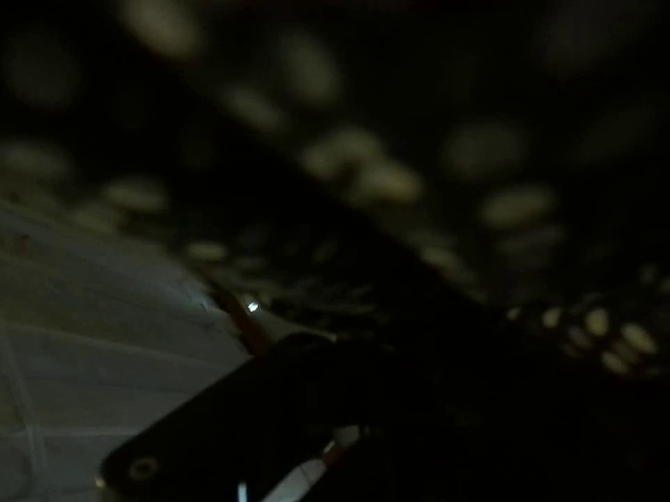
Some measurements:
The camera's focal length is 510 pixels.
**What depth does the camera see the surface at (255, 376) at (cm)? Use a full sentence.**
The surface at (255, 376) appears at a camera distance of 10.6 centimetres.

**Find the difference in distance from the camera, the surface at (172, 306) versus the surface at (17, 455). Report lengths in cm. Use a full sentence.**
Relative to the camera, the surface at (172, 306) is deeper than the surface at (17, 455) by 58.6 centimetres.

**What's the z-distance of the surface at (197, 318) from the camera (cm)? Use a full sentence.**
The depth at the surface at (197, 318) is 116.6 centimetres.

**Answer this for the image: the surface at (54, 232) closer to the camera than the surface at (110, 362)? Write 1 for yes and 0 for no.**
0

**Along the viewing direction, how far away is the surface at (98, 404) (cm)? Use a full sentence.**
Looking through the camera, the surface at (98, 404) is about 68.3 centimetres away.

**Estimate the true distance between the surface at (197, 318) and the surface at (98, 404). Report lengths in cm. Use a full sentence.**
As the crow flies, the surface at (197, 318) to the surface at (98, 404) is 48.6 centimetres.

